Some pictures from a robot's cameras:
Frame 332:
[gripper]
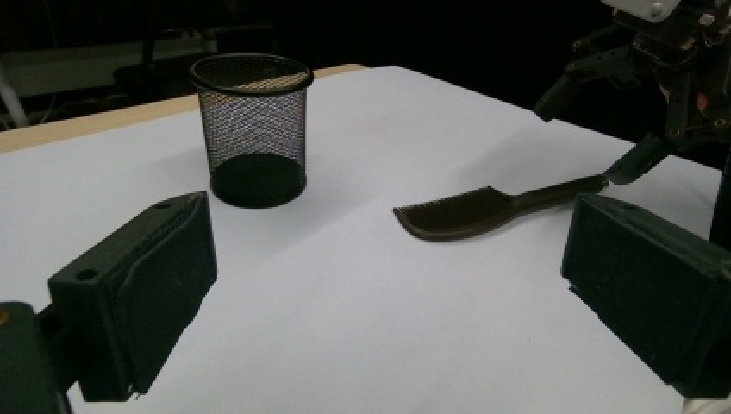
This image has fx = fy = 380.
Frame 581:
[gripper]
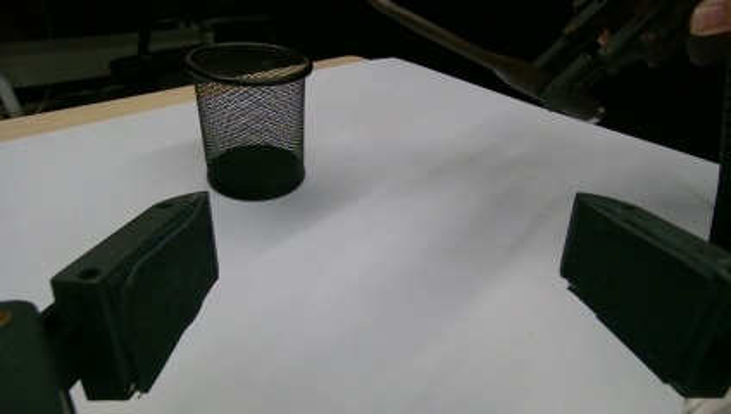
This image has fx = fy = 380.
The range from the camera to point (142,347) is 2.6 inches.
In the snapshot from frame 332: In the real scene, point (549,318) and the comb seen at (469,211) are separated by 4.3 inches, point to point.
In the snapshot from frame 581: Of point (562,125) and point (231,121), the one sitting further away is point (562,125).
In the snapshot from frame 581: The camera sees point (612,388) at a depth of 8.0 inches.
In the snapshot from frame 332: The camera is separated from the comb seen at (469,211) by 12.6 inches.
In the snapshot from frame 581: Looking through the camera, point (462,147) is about 16.5 inches away.
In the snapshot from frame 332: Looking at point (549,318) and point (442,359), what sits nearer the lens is point (442,359).
